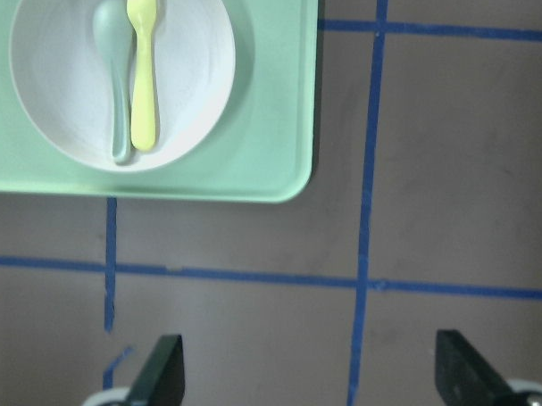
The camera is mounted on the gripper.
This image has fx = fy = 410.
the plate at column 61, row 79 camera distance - 38 cm
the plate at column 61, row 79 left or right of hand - Left
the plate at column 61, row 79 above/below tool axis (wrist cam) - Up 14 cm
